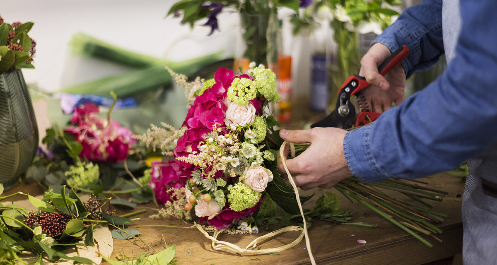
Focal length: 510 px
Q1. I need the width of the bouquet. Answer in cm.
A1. 25.7 cm

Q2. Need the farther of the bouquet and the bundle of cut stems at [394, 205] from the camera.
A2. the bundle of cut stems

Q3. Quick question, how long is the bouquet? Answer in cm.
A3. 44.5 cm

